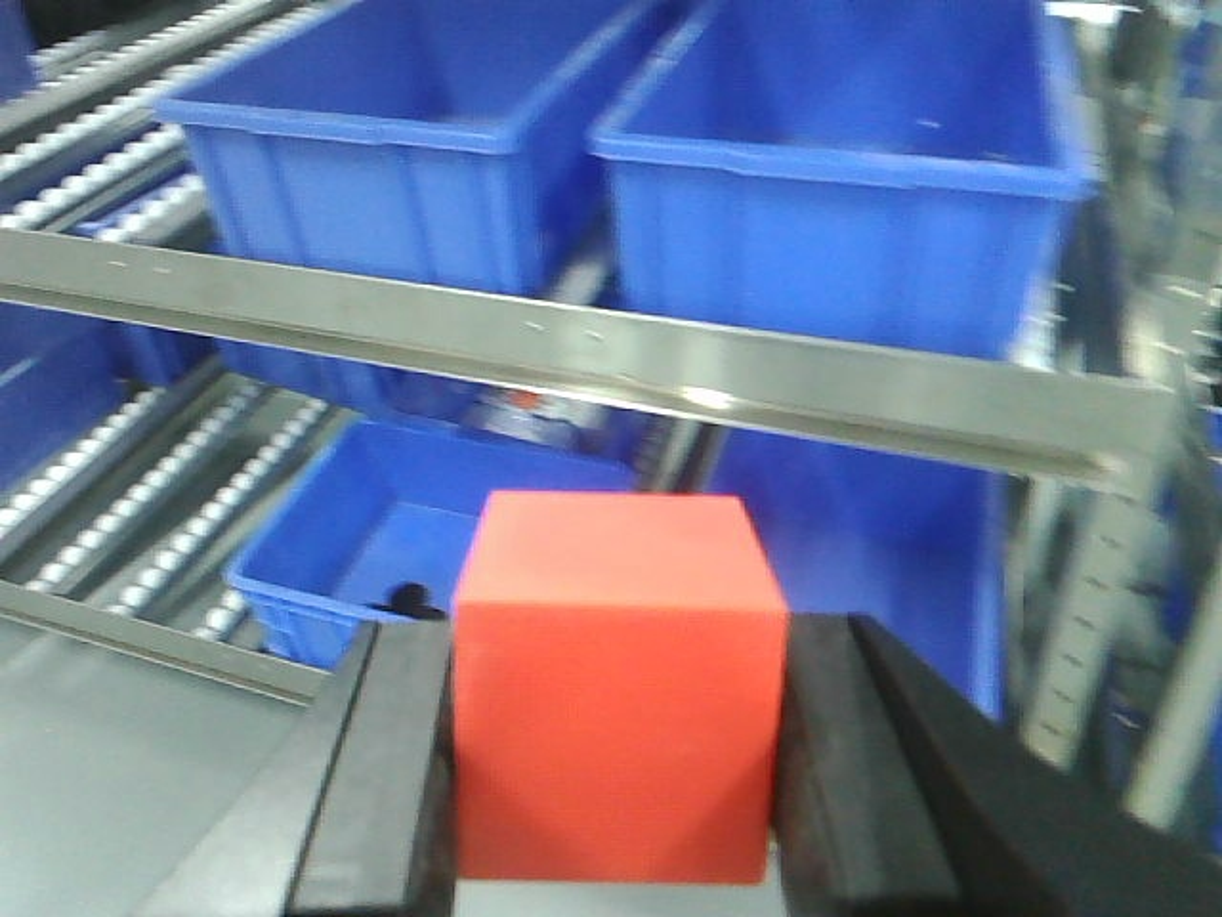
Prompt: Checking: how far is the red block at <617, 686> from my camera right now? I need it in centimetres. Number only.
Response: 9.9

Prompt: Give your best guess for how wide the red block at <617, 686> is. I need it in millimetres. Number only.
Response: 35

